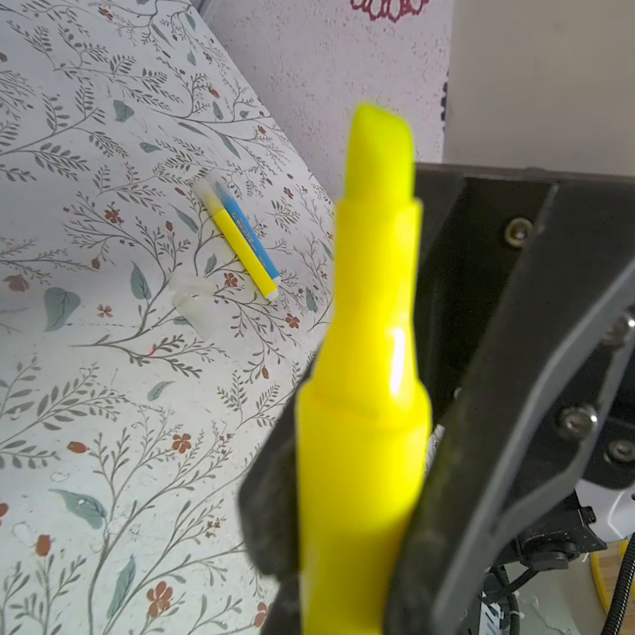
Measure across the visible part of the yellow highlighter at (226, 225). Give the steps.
Actual size ≈ 13.1 cm
Endpoints: (196, 180), (275, 298)
Apparent size = √((275 − 196)² + (298 − 180)²) = 142 px
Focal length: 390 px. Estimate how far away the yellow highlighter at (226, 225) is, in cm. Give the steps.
Distance from the camera = focal length × actual size / apparent size = 390 × 13.1 / 142 = 36.0 cm
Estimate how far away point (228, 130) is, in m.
0.469
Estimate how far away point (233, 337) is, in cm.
33.6
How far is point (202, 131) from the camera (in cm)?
43.1
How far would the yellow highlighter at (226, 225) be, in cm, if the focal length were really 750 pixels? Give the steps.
Distance from the camera = focal length × actual size / apparent size = 750 × 13.1 / 142 = 69.2 cm
